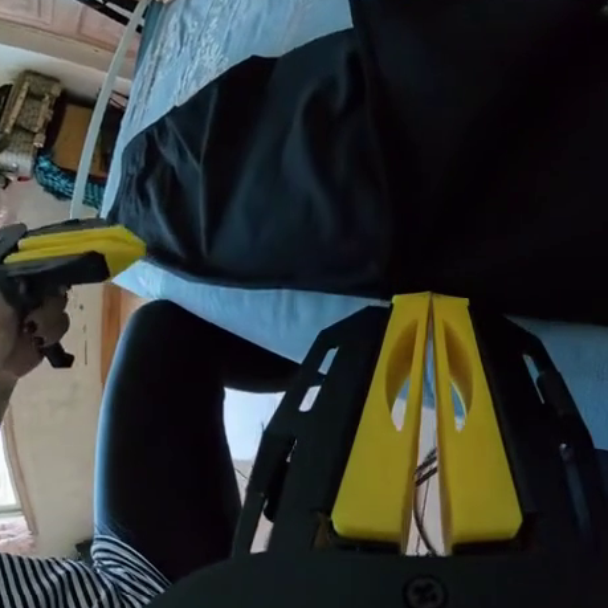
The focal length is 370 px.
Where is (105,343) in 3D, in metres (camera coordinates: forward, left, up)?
(3.256, 1.827, -0.334)

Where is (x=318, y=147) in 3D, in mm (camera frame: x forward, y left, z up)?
(326, -7, 141)

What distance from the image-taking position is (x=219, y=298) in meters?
0.466

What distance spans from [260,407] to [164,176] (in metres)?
0.992

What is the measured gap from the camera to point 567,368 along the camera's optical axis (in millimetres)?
156

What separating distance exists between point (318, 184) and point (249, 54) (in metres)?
0.307

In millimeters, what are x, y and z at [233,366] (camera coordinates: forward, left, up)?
(620, 118, -99)

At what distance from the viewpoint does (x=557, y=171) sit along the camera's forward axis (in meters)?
0.164

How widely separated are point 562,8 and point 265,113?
13.21 inches

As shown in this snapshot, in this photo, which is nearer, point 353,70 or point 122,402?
point 353,70

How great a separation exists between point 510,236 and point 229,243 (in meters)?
0.320

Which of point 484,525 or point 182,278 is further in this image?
point 182,278

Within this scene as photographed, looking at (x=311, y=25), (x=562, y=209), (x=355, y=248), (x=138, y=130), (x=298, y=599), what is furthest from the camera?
(x=138, y=130)

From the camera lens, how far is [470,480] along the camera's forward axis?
6.1cm

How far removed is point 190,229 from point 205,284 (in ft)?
0.356

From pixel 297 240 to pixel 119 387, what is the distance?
365mm

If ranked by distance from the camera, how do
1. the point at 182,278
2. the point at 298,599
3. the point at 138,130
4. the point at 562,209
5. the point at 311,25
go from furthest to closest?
the point at 138,130
the point at 182,278
the point at 311,25
the point at 562,209
the point at 298,599

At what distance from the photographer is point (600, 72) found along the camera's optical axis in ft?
0.468

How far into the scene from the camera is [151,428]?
0.491 m

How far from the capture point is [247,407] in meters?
1.494

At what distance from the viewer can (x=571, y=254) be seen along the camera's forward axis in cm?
15.4

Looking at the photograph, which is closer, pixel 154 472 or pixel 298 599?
pixel 298 599

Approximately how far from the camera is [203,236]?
48.4cm
